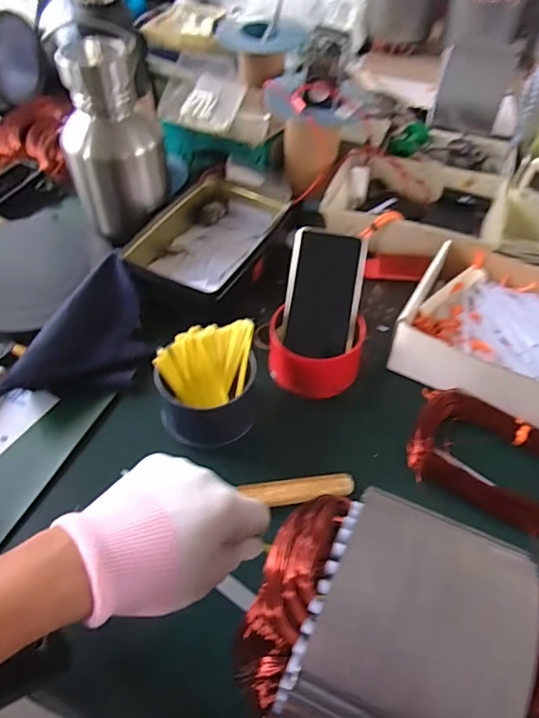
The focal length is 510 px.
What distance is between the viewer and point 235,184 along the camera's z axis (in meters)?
0.74

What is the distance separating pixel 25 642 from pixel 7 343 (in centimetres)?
41.3

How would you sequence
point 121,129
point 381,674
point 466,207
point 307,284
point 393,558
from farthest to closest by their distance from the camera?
point 466,207, point 121,129, point 307,284, point 393,558, point 381,674

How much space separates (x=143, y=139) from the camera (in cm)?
64.4

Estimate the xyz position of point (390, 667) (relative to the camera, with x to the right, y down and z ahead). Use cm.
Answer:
(5.8, 14.7, 23.2)

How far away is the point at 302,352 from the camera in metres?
0.56

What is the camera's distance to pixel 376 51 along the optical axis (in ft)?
3.86

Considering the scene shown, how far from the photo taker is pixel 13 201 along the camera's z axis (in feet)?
2.62

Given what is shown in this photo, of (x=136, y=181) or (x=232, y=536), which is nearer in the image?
(x=232, y=536)

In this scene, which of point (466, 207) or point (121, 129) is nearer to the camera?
point (121, 129)

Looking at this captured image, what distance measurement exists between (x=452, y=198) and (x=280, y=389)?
44.2cm

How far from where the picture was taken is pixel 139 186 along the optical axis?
26.46 inches

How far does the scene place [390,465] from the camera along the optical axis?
1.850 feet

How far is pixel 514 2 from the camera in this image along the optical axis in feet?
3.39

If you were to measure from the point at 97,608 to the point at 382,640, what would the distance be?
5.85 inches

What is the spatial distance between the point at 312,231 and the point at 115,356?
0.868 ft

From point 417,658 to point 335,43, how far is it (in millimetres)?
717

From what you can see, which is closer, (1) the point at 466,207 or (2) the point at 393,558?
(2) the point at 393,558

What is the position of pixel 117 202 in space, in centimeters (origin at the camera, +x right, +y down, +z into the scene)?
(-19.6, -20.2, 67.2)

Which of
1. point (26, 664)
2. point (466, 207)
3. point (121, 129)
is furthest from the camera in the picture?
point (466, 207)

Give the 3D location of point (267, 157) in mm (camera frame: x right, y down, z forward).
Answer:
(-3, -321, 820)

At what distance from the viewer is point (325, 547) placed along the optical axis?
0.28 metres

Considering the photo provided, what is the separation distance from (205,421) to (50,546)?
25.7 cm
